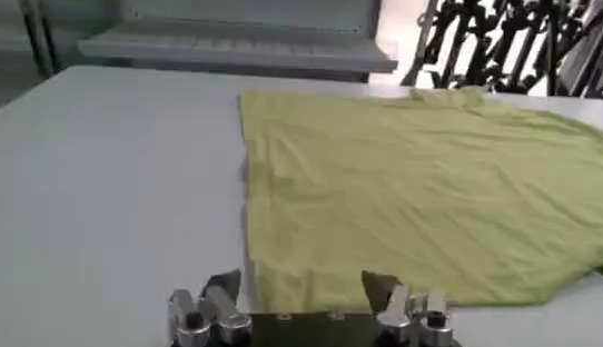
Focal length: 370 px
Query: Compute the depth of the point at (137, 235) in camera coordinates. Use inches.
Result: roughly 11 in
Query: Has the point at (76, 56) got more than 58 in of space between it and the camera? True or false?
Result: false
Query: The point at (83, 318): less than 11 in from camera? True or false?
Result: true
Query: the point at (492, 97) further than 40 in from cam
True or false?
Result: false
Query: What's the z-distance of the point at (3, 57) from the camera, in inches?
Result: roughly 50 in
Query: What's the camera's distance to the point at (492, 277), in inches?
Result: roughly 11 in
Query: So how far away from us is the point at (288, 205) in this picture, in inches?
Result: roughly 13 in
Query: Distance of the point at (76, 56) relative to the point at (288, 205), in inches?
Result: roughly 39 in
